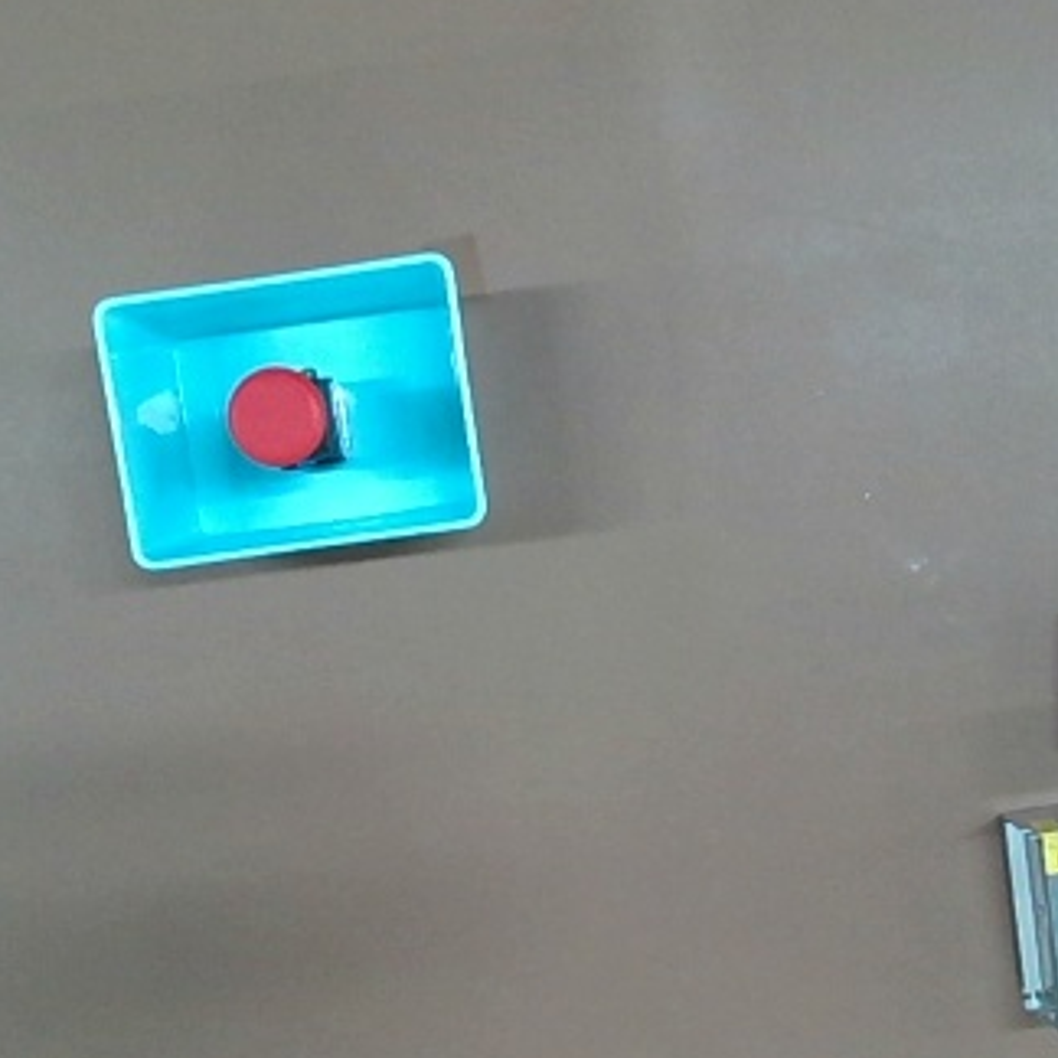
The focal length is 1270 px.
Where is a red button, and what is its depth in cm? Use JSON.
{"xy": [275, 406], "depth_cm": 48.6}
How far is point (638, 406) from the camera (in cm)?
57.0
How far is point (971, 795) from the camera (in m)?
0.588
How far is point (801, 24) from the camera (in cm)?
55.2
